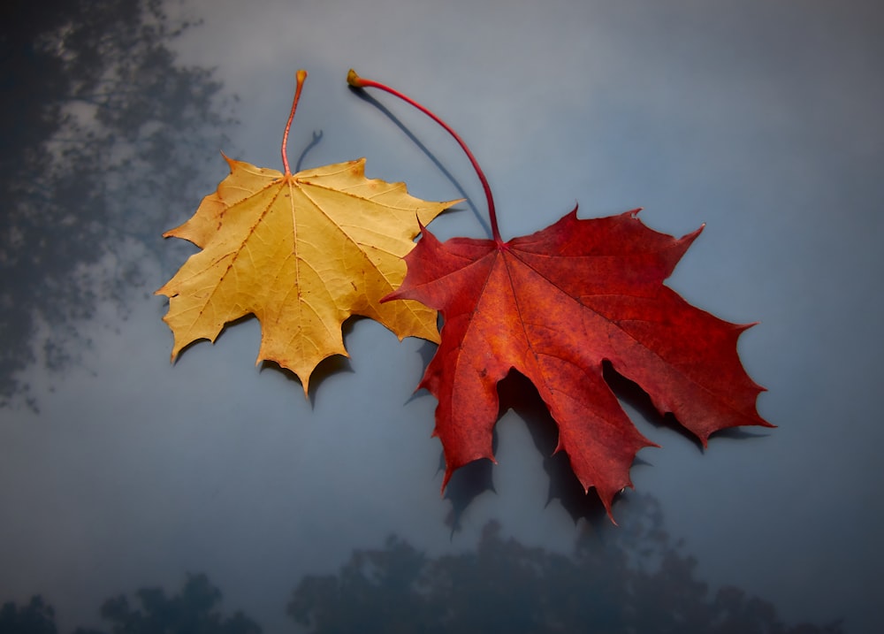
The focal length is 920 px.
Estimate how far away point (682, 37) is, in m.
0.359
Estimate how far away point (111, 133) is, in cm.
34.6
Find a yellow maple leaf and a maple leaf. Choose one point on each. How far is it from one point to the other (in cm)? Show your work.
Yellow maple leaf: at (297, 259), depth ≈ 30.0 cm
Maple leaf: at (571, 336), depth ≈ 27.3 cm
Gap in the image plane ≈ 8.9 cm
Depth gap = 30.0 − 27.3 = 2.7 cm
Straight-line distance = √(gap in the image plane² + depth gap²) = √(8.9² + 2.7²) = 9.3 cm
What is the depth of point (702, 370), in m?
0.267
